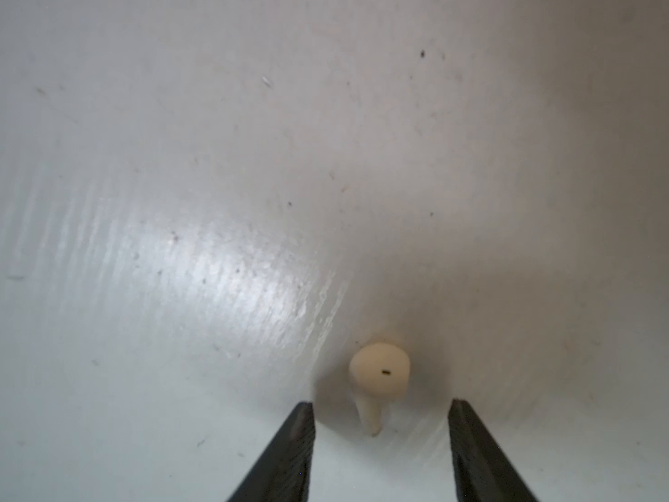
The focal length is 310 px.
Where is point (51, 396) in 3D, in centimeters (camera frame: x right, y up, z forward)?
(-8.5, -4.2, 11.1)

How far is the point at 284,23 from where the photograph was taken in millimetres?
76

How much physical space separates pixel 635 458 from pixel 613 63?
126 mm

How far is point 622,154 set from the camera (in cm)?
7.4

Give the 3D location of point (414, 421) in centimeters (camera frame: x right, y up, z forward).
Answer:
(2.8, -5.5, 10.4)

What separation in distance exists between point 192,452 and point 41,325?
57mm

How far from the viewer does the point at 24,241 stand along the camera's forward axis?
98mm

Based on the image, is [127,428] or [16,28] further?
[127,428]

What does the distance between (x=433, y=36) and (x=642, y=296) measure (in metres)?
0.10

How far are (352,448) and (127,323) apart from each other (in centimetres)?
8.1

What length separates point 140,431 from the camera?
0.367ft

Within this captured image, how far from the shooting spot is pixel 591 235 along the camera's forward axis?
8.1 centimetres

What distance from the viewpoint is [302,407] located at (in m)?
0.09

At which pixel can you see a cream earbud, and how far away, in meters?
[380,375], 0.096 meters

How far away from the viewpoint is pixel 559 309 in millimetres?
88

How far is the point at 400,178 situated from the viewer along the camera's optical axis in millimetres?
83
